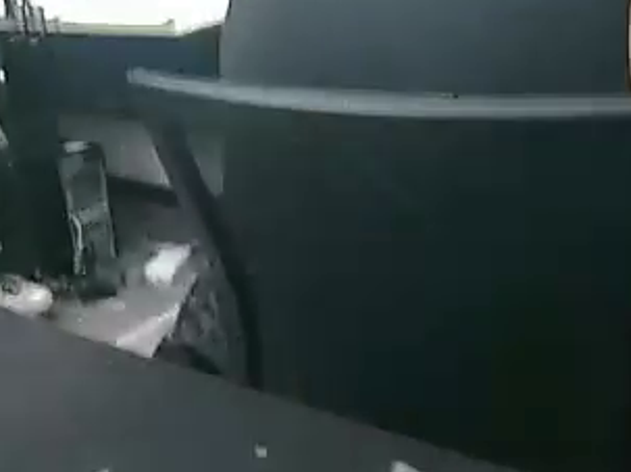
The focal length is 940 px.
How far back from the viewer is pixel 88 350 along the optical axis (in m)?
0.599

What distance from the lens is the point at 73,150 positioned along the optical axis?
6.640 ft

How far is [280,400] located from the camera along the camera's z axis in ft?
1.774

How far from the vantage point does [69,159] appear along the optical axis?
2025 millimetres

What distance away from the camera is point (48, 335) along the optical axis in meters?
0.618
